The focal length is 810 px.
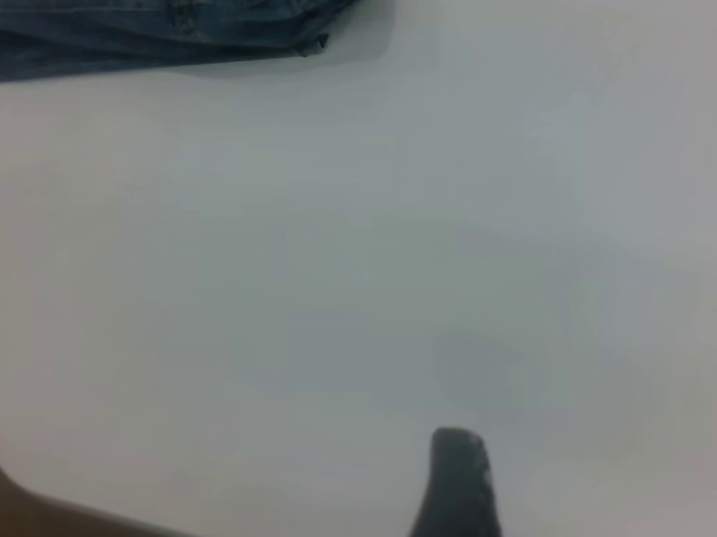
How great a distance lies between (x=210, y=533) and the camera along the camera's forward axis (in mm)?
391

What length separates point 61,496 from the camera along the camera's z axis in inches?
15.83

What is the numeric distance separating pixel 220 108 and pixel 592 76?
240 millimetres

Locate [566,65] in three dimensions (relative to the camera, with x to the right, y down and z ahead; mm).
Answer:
(135, -133, 530)

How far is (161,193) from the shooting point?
1.590 ft

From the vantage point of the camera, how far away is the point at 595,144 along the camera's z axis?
50.1 centimetres

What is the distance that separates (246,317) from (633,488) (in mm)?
218

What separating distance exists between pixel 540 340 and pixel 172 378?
0.199 meters

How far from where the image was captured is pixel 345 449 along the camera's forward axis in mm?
411

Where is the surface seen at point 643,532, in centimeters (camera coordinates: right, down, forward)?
(13.5, 12.6, 38.7)

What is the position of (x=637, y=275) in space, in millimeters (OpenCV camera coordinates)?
(157, 4, 456)

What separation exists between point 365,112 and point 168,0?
137 mm

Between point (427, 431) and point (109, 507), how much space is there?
161mm

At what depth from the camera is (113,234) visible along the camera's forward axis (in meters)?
0.472

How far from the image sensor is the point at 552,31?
54.4 cm

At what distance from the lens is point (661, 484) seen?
398 mm

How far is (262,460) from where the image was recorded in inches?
16.09

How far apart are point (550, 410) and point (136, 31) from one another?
33.4 centimetres
